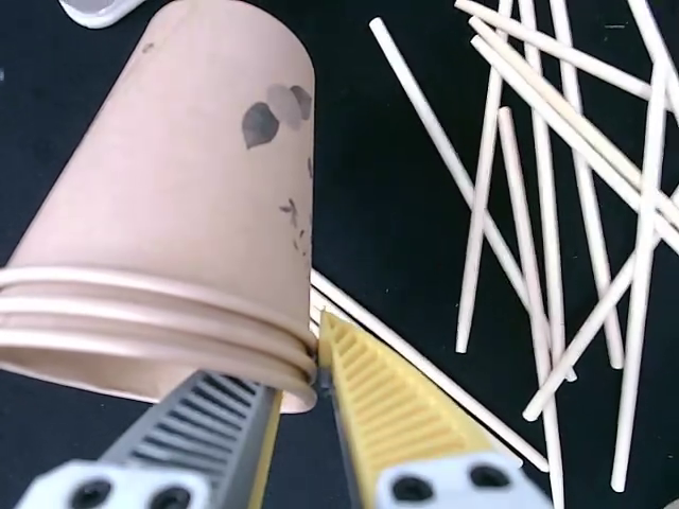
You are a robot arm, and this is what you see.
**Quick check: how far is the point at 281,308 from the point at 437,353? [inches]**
5.8 inches.

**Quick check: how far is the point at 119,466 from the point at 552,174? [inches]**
8.4 inches.

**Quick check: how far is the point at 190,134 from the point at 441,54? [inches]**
6.4 inches.

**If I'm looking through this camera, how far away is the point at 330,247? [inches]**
9.4 inches.

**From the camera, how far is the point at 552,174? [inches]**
8.9 inches.

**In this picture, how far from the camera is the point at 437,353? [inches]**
9.2 inches.

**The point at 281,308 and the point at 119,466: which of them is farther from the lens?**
The point at 281,308.

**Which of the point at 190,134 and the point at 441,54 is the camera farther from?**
The point at 441,54.

